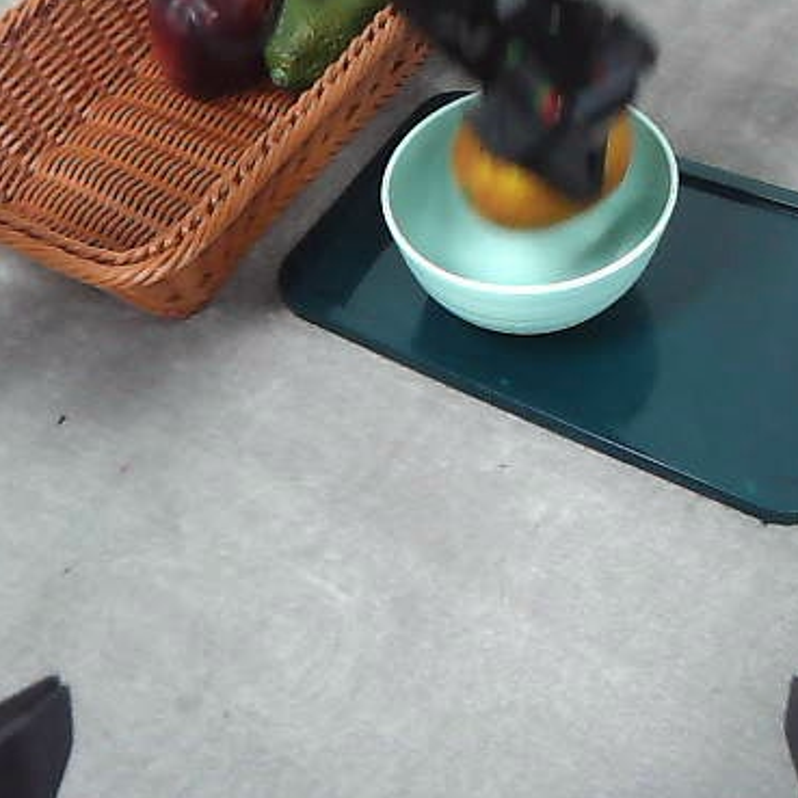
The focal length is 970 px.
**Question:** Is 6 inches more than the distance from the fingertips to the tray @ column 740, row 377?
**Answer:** No.

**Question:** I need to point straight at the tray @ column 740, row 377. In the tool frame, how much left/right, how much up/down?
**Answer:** Right 5.0 inches, down 1.4 inches.

